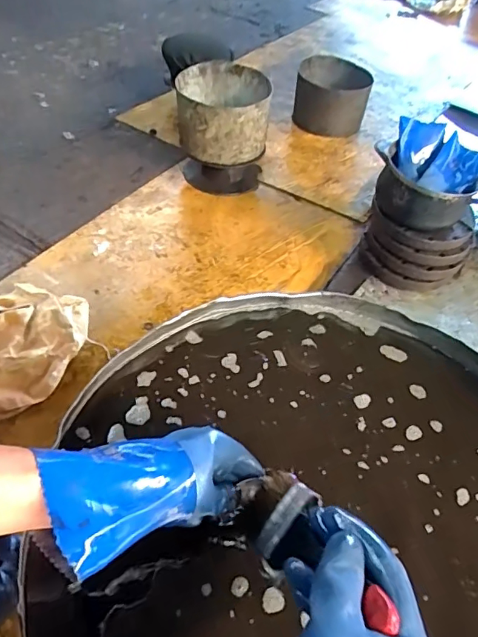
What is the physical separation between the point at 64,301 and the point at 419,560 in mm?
816

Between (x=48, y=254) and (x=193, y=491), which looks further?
(x=48, y=254)

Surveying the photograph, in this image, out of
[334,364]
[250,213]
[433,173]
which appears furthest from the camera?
[250,213]

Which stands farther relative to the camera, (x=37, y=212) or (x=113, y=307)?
(x=37, y=212)

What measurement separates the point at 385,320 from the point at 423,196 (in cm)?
51.4

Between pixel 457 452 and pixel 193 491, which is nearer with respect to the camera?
pixel 193 491

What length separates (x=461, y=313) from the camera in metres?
1.198

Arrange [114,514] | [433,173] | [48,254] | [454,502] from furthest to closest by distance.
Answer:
[48,254]
[433,173]
[454,502]
[114,514]

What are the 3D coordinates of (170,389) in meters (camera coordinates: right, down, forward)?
(-0.082, 0.084, 0.574)

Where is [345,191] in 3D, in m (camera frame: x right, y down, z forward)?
(0.343, -0.409, 1.545)

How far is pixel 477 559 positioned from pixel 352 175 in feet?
4.473

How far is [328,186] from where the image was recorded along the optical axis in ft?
5.121

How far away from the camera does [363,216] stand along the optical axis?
1.433 metres

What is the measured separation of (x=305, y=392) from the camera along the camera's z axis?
58.8 centimetres

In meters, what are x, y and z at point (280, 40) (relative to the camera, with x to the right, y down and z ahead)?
(0.201, -1.347, 2.325)

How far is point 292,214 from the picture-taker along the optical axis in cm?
145.0

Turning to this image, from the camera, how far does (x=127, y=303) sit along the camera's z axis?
120.2 centimetres

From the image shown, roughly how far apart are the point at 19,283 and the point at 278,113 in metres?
1.146

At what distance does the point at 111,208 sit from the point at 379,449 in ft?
3.686

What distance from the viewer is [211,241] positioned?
1.352m

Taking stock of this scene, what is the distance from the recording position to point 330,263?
132.2 centimetres

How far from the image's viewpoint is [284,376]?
1.981 ft

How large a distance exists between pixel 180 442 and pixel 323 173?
136.4cm
